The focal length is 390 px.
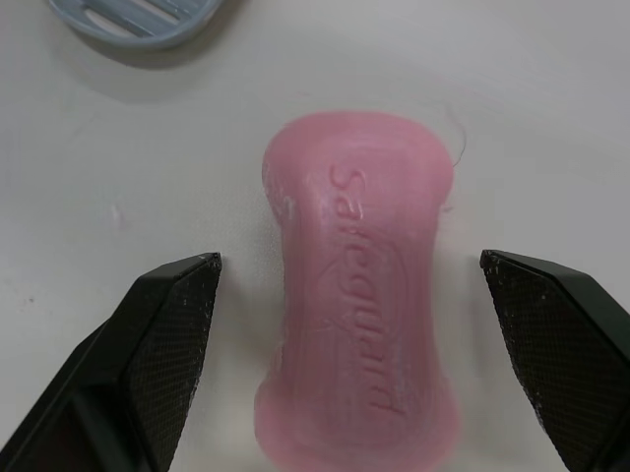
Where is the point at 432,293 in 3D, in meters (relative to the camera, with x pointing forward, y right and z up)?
(0.100, 0.030, -0.015)

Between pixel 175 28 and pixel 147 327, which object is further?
pixel 175 28

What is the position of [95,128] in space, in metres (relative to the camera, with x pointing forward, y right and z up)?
(0.106, -0.062, 0.030)

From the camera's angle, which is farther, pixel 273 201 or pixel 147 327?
pixel 273 201

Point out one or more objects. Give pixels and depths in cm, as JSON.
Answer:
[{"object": "soap", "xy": [360, 285], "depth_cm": 7.9}]

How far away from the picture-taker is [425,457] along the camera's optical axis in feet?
0.271

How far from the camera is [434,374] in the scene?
87 mm

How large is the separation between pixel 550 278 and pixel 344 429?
0.051m

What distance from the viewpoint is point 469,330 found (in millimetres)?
99

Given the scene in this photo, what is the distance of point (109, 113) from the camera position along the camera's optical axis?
4.19 inches

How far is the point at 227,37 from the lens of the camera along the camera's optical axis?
4.29 inches

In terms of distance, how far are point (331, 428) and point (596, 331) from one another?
5.1cm

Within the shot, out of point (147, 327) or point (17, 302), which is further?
point (17, 302)

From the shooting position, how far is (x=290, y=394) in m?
0.080

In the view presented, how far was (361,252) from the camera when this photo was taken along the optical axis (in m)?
0.080

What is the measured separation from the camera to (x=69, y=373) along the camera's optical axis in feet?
0.191
